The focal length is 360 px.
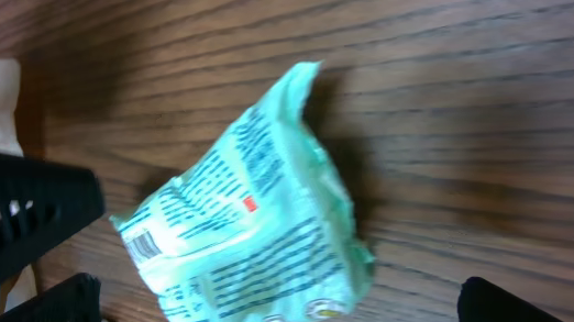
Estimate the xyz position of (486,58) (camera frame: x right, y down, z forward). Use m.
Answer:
(0.062, -0.032, 0.110)

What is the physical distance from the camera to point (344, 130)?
0.431ft

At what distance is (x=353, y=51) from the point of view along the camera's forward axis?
126mm

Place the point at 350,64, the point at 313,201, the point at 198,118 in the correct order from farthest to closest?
the point at 198,118, the point at 350,64, the point at 313,201

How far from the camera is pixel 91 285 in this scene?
3.56 inches

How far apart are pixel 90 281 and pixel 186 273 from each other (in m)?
0.051

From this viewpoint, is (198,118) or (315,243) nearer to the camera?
(315,243)

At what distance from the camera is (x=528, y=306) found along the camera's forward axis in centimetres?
7.4

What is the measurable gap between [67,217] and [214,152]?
5.6 cm

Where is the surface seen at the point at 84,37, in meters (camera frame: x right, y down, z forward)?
(-0.102, -0.062, 0.179)

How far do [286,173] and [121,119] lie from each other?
110 millimetres

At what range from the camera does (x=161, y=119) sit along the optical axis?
166mm

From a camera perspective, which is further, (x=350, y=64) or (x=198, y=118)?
(x=198, y=118)

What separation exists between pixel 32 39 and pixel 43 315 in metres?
0.182

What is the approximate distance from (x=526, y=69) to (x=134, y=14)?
0.521 ft

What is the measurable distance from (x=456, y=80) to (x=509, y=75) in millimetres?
15

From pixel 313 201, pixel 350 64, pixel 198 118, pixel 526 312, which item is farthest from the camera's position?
pixel 198 118

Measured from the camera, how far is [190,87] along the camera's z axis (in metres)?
0.157

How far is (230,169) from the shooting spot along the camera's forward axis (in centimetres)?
12.2

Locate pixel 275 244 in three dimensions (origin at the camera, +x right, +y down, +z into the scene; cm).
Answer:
(-0.4, 2.7, 11.4)

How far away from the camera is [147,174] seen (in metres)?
0.174

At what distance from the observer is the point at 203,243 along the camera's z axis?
0.133 m
